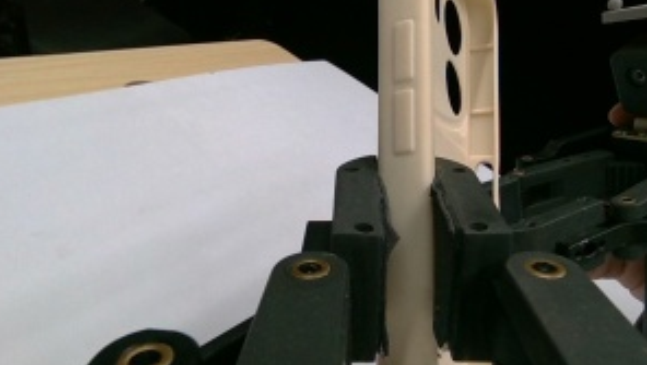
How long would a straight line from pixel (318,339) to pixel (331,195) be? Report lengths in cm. approx 34.1 cm
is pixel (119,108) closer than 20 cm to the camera No
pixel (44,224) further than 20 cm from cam Yes
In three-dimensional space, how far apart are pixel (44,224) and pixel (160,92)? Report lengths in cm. 18.2 cm
